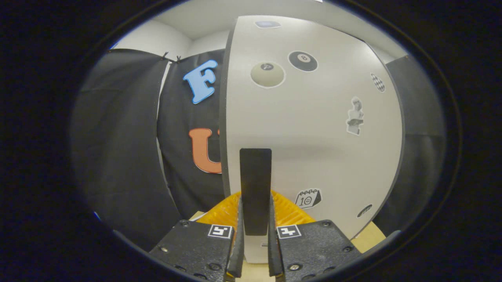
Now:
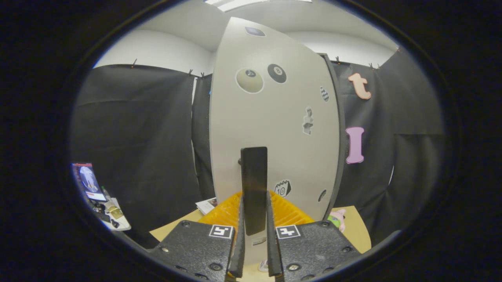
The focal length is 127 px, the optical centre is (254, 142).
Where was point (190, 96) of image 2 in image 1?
[160, 83]
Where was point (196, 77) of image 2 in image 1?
[170, 62]
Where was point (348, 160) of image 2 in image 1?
hidden
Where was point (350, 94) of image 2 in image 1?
hidden
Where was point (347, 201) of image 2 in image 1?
hidden
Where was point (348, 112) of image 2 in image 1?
hidden
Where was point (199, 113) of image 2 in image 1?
[169, 103]
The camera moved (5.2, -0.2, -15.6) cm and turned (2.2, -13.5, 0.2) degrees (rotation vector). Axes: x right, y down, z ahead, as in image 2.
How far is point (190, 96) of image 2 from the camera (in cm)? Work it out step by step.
Same point in image 1: (160, 83)
Lens distortion: too large to triangulate
Depth ~ 105.4 cm
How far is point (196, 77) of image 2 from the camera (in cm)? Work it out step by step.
Same point in image 1: (170, 62)
Lens distortion: too large to triangulate
Depth ~ 109.5 cm
